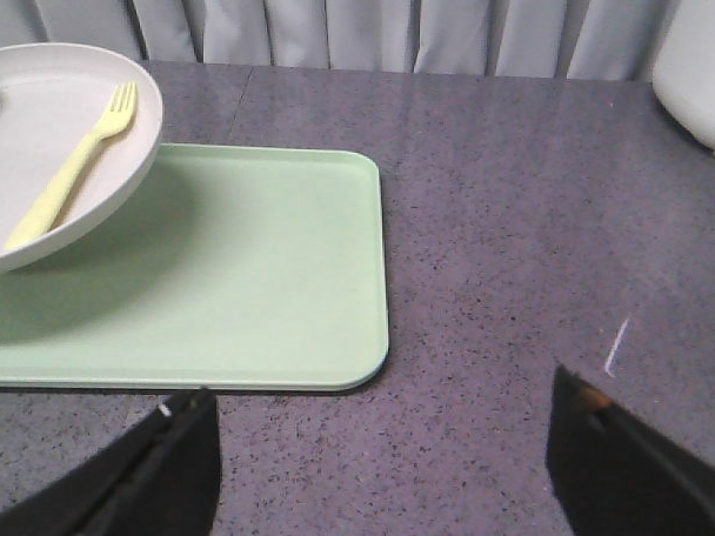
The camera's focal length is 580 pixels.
**In which lateral direction, left or right, does the fork at (37,222) sit relative to the gripper?
Options: right | left**
left

**The tray at (235,276) sits on which side of the fingers, left or right?
Options: left | right**
left

**How far does the camera sit from the tray at (235,276)?
Options: 26 centimeters | 41 centimeters | 17 centimeters**
41 centimeters

**How far forward along the tool axis does the fork at (37,222) sit relative to the gripper's fingertips?
Options: 54 centimeters | 26 centimeters**
26 centimeters

